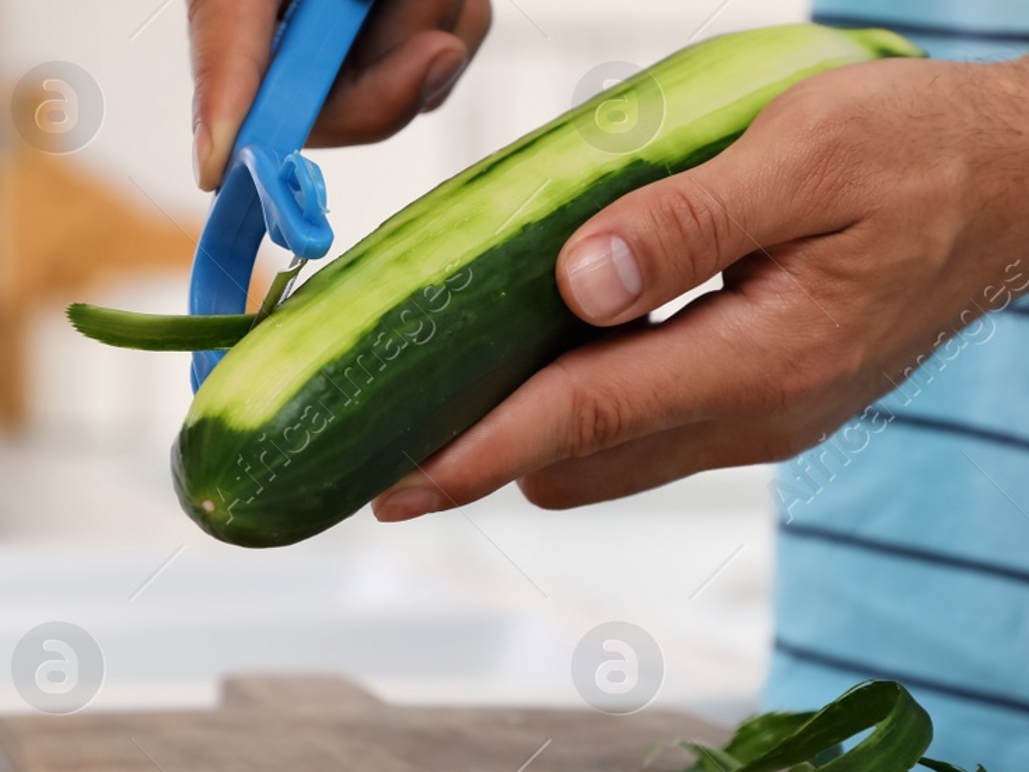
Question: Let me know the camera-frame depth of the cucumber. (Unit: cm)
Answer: 65.7 centimeters.

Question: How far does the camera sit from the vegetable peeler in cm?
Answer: 72.4 centimeters.

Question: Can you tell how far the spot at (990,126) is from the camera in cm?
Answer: 66.2 centimeters.

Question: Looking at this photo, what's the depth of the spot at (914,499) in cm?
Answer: 92.1 centimeters.

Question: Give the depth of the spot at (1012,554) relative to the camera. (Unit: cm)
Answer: 89.6 centimeters.

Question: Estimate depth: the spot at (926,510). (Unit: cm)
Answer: 91.9 centimeters.

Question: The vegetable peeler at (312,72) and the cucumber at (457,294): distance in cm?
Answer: 9.2 centimeters.

